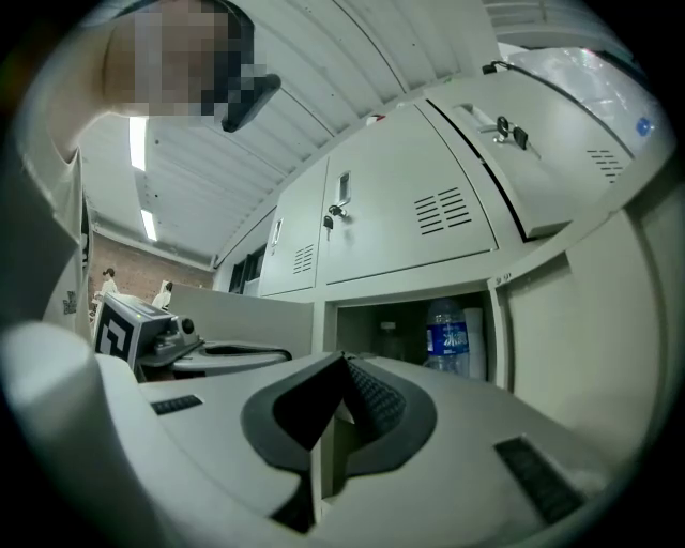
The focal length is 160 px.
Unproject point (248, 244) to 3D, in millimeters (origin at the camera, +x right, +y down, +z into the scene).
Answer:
(-1659, -480, 2575)

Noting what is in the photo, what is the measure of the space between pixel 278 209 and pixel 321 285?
17.08 inches

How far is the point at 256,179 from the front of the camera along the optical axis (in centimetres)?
162.1

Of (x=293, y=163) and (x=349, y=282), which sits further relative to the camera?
(x=293, y=163)

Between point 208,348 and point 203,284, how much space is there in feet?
15.596

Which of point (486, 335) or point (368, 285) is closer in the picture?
point (368, 285)

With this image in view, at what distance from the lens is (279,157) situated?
141.0 centimetres

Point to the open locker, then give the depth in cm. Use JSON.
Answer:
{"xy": [407, 298], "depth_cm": 21.1}

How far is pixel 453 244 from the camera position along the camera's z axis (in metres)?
0.172

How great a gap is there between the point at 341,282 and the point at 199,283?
4.787 m

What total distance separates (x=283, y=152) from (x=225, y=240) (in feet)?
7.799

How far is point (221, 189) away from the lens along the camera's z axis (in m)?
1.657

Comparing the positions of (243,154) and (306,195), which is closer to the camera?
(306,195)

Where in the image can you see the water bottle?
(447, 338)

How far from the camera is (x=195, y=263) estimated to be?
327.3 centimetres

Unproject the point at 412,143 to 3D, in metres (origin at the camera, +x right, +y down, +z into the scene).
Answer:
(0.132, -0.245, 0.248)

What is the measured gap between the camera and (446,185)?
0.192 meters

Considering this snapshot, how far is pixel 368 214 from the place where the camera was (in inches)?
10.68

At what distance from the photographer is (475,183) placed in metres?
0.164
